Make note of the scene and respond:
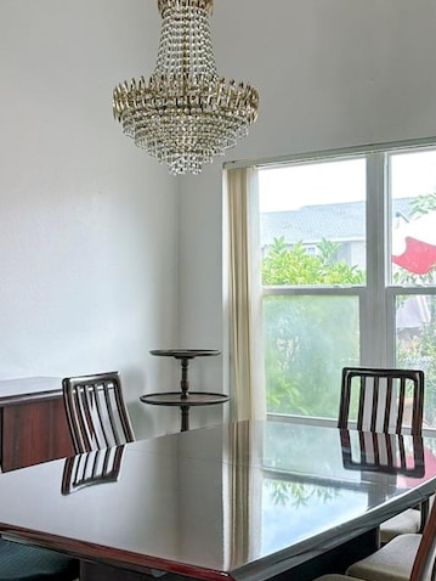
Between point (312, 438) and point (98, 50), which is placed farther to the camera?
point (98, 50)

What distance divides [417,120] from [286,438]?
219cm

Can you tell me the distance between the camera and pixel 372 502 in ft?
7.17

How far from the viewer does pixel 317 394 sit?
503cm

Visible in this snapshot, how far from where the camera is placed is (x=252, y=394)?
5223 mm

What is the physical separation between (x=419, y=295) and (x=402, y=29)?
5.10 ft

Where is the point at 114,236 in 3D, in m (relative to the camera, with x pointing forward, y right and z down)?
(4.96, -0.65, -0.34)

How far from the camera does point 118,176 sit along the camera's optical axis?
4980 mm

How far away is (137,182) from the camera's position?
5.14 m

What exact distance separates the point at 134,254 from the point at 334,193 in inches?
52.8

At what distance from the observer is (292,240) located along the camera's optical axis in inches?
203

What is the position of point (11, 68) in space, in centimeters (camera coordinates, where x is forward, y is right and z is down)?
(419, -112, -120)

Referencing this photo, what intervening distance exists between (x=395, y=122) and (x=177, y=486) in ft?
9.69

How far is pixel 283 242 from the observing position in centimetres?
520

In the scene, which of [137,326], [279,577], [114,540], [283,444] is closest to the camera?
[114,540]

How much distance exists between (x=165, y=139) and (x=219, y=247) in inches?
96.5

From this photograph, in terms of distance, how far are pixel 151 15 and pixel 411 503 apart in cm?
396

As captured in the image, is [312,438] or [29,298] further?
[29,298]

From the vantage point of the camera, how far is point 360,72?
472 centimetres

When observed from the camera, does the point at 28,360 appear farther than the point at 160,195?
No

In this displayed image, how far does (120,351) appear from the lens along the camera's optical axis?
198 inches

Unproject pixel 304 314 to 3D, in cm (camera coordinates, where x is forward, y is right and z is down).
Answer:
(511, 55, 15)

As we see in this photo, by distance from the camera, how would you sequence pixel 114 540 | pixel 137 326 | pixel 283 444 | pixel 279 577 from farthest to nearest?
pixel 137 326 → pixel 283 444 → pixel 279 577 → pixel 114 540
